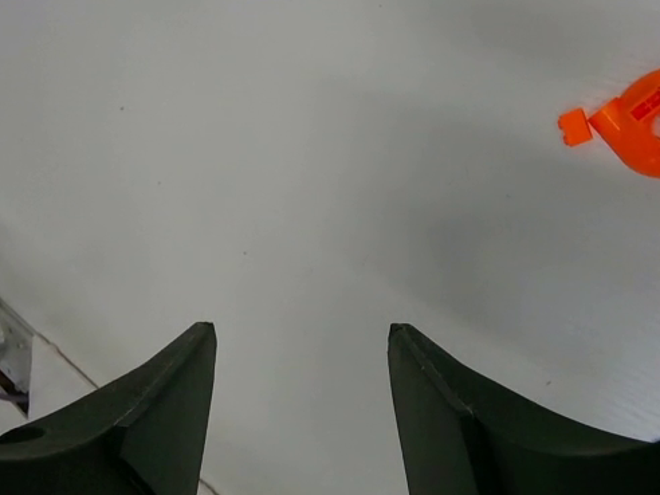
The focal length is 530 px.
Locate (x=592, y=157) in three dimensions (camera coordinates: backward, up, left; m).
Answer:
(-0.253, 0.042, -0.124)

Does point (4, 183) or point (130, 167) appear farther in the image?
point (4, 183)

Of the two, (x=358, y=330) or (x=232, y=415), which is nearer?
(x=358, y=330)

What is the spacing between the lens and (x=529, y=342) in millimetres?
287

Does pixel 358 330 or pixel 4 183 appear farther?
pixel 4 183

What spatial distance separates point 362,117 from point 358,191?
0.044m

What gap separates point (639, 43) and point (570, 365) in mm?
157

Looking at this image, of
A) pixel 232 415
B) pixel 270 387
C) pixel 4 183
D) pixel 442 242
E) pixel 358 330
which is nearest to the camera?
pixel 442 242

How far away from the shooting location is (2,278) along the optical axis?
0.594m

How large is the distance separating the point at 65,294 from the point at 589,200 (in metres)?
0.484

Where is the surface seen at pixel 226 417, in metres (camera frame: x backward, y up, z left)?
(-0.432, -0.141, 0.086)

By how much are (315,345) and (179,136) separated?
18.6cm

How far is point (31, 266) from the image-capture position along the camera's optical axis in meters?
0.550

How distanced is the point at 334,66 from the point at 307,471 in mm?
288

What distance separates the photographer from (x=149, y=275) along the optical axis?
0.447 m

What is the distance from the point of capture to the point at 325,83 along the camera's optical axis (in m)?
0.321

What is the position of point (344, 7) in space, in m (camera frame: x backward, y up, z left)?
(-0.304, 0.138, -0.008)

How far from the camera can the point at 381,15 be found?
11.56 inches

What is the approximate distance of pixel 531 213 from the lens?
0.273 metres

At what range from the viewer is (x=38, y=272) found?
1.791 feet

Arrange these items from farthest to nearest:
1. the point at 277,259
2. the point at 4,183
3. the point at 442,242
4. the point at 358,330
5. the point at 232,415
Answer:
1. the point at 4,183
2. the point at 232,415
3. the point at 277,259
4. the point at 358,330
5. the point at 442,242

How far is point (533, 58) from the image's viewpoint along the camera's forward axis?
0.258 metres

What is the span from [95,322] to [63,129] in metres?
0.185
